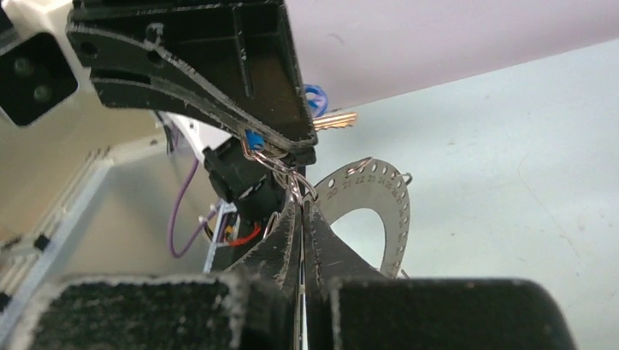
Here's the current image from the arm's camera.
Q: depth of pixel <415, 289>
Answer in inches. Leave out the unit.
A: 1.3
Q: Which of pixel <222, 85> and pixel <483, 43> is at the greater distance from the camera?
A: pixel <483, 43>
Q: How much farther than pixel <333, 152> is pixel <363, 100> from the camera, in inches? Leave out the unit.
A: 6.0
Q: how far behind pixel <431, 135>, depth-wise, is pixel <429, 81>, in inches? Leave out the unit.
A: 6.5
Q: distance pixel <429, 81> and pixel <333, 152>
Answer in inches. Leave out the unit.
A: 11.2
